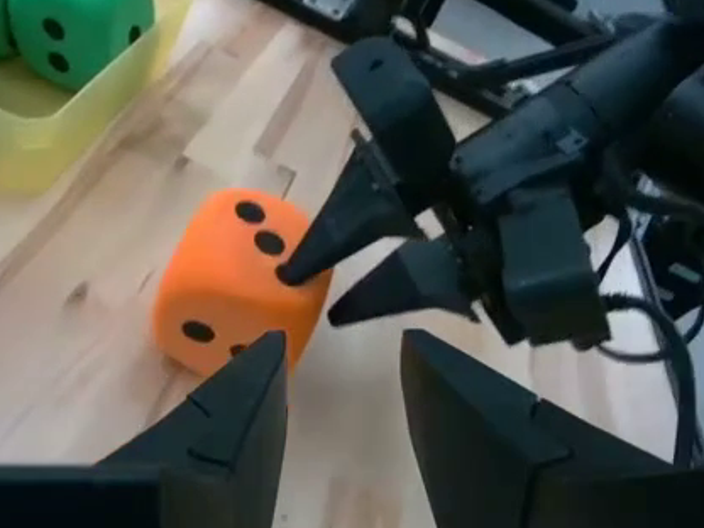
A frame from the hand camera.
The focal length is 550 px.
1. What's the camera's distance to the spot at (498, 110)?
681 mm
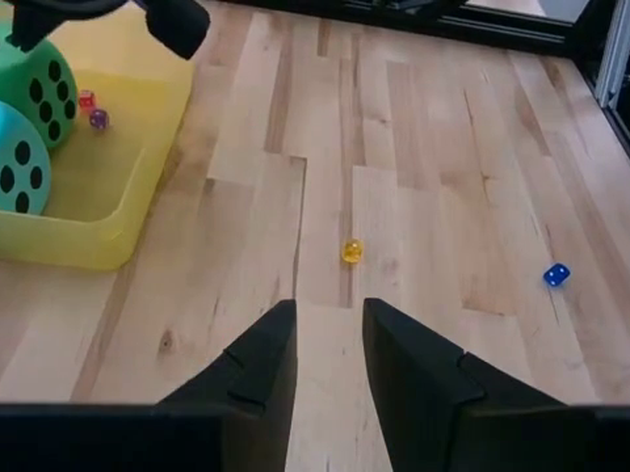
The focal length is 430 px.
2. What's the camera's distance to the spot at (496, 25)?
597 mm
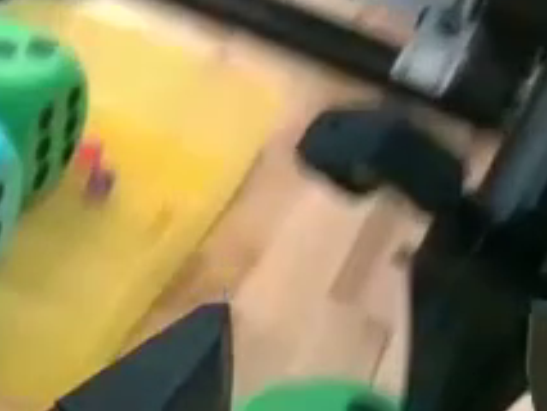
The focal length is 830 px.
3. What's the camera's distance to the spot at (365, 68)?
708 mm
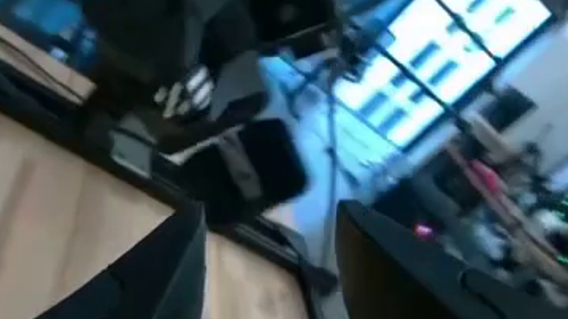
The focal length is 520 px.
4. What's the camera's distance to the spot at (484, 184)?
3832 mm
